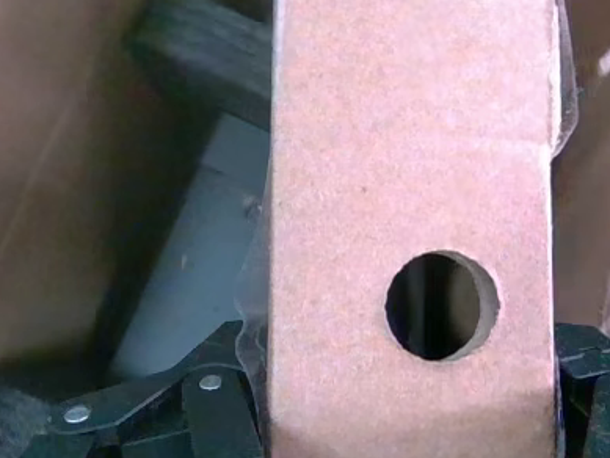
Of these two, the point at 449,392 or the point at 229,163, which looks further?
the point at 229,163

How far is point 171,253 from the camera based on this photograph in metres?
0.508

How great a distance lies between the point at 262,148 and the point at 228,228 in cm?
6.4

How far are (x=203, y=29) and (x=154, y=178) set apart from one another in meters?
0.139

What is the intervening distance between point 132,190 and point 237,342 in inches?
15.45

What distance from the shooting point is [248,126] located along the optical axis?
1.598 feet

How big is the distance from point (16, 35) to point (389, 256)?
0.293 metres

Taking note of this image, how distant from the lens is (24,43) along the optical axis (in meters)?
0.357

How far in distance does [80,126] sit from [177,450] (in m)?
0.350

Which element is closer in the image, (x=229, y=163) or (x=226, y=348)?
(x=226, y=348)

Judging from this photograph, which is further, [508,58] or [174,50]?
[174,50]

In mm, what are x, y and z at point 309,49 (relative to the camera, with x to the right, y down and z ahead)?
(1, -31, 123)

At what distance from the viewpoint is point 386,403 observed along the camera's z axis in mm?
117

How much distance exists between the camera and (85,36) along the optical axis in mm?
401

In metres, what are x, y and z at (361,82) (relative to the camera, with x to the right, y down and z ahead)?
(0.010, -0.026, 0.122)

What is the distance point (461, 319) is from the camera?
0.127 m

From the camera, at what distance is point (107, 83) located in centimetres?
44.0

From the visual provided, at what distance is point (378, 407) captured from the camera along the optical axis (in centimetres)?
11.7

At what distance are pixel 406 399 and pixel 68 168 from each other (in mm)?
359

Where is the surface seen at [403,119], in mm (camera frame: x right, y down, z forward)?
(18, -19, 122)

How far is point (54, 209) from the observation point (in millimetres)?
436
